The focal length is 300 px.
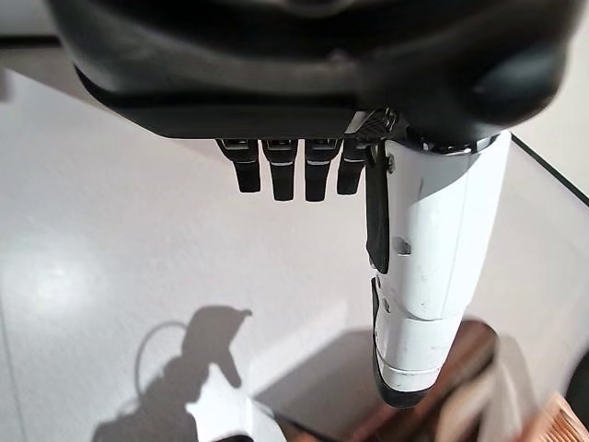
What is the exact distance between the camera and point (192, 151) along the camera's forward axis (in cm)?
92.0

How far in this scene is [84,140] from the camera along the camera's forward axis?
83.5cm

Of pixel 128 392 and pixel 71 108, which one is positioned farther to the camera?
pixel 71 108

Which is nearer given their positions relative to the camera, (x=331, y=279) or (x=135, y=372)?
(x=135, y=372)

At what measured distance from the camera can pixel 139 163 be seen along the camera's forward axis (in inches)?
33.15

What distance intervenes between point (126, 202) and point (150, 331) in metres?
0.34

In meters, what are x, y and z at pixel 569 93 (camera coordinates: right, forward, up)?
(1.175, 1.310, 0.543)

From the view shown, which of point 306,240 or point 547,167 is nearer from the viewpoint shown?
point 306,240

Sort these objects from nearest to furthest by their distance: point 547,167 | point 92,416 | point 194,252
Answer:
point 92,416, point 194,252, point 547,167

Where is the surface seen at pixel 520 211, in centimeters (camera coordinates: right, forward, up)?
(92.3, 126.9, 2.1)

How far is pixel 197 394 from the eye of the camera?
0.58m

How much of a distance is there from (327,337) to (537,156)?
59.49 inches

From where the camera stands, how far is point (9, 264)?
0.61 meters

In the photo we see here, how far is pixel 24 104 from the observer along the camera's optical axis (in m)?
0.84

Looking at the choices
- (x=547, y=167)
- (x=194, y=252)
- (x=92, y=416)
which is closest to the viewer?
(x=92, y=416)

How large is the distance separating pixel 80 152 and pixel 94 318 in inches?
18.44

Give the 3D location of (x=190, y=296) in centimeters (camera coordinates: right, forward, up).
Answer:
(-25.7, 67.8, -18.3)

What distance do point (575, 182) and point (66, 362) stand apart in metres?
2.07

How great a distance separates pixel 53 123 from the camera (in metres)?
0.84

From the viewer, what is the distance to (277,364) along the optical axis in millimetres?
652

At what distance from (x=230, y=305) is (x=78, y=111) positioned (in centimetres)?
74.4

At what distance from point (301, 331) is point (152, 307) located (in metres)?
0.34

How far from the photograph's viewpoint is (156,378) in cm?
57.6
